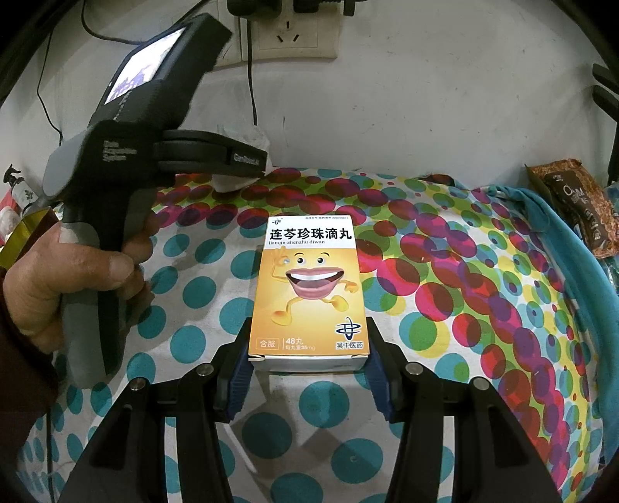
The spot at pixel <281, 161> is at a depth of 24 cm.
The spot at pixel <342, 193> has a depth from the camera of 20 cm.
The 3D distance between the spot at pixel <342, 193> and the spot at pixel <313, 111> comes to 9 cm.
The spot at pixel <313, 111> is at a depth of 19 cm.
The camera's distance to the spot at pixel <420, 302> is greater than its distance to the spot at pixel <135, 112> by 8 cm.
